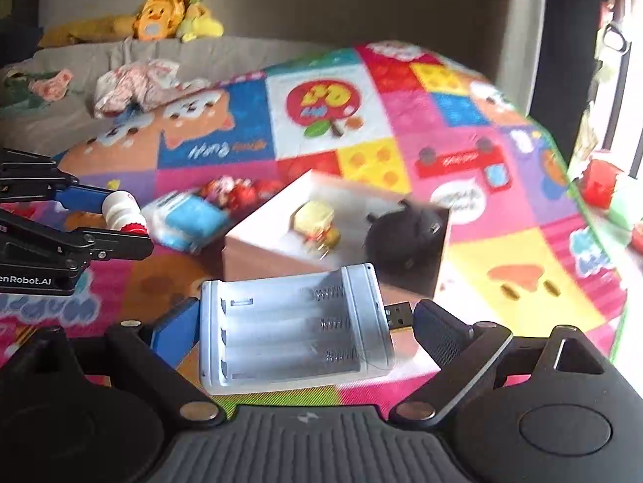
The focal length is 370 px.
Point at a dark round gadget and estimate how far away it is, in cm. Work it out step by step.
Position in the image: (401, 236)
Edges: (367, 233), (443, 240)
Apparent span = sqrt((443 - 367)^2 + (240 - 233)^2) = 76 px
True span ≈ 8.6 cm
Depth = focal length * true span / apparent span = 370 * 8.6 / 76 = 41.9 cm
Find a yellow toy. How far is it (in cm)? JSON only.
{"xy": [315, 223], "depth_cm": 46.7}
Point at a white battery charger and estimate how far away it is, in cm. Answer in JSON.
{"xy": [295, 327], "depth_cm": 11.5}
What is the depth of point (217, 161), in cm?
58.2
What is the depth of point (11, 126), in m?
1.134
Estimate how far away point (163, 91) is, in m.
1.166
